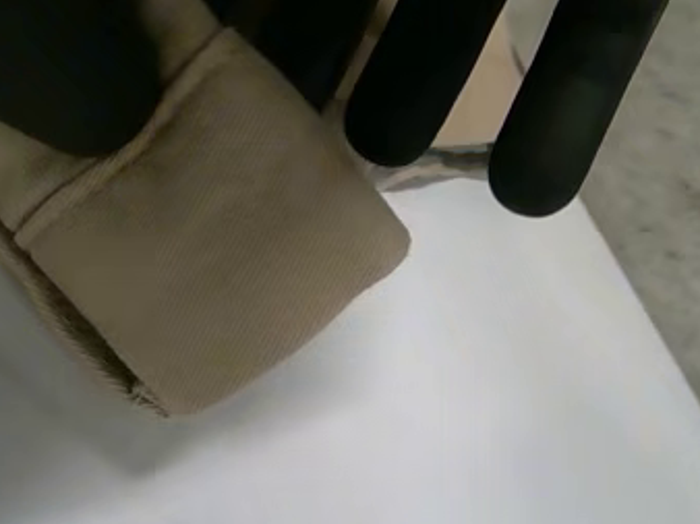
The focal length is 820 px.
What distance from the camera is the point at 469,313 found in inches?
12.51

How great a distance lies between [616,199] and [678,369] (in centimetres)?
11.8

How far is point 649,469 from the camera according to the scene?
0.39 metres

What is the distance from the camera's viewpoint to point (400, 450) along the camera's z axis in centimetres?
22.7

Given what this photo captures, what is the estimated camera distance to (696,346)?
0.55 m

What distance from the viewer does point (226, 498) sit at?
16.7cm

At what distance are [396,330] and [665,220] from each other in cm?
35.9

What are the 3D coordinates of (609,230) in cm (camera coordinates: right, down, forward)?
(17.7, -2.2, 57.7)

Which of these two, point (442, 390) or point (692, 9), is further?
point (692, 9)

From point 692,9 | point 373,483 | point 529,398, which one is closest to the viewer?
point 373,483

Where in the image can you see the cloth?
[228, 239]

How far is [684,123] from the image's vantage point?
552mm

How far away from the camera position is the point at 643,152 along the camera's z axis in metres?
0.57

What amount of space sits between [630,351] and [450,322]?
0.697 feet

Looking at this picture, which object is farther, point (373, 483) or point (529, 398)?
point (529, 398)

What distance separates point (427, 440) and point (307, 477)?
0.06 metres

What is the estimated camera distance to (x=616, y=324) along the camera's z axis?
482 mm

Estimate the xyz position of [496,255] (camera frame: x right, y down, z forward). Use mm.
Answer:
(65, -3, 377)
